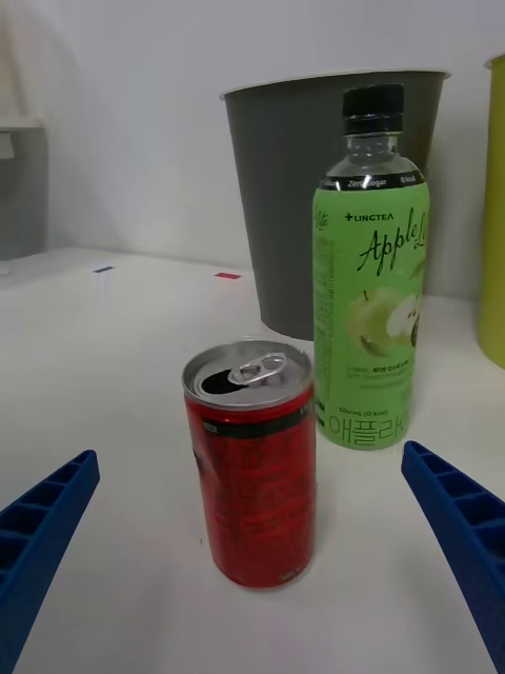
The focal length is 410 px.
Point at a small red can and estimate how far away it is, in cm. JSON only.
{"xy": [253, 470], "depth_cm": 15.4}
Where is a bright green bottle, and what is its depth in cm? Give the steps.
Pixel: (369, 284)
Endpoints: (371, 85), (371, 450)
Size in the image = 450 - 85 = 365 px
Physical size ≈ 20.6 cm
Distance = focal length * physical size / size in the image = 410 * 20.6 / 365 = 23.1 cm
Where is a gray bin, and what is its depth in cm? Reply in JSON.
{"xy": [305, 191], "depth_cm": 34.4}
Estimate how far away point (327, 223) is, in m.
0.215
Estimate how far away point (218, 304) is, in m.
0.536
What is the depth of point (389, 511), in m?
0.225
